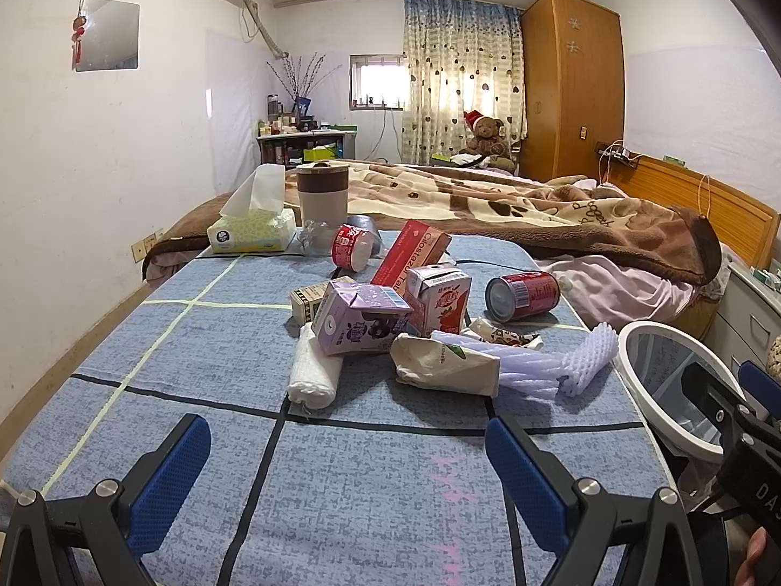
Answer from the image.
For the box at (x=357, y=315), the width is 7.8 centimetres.
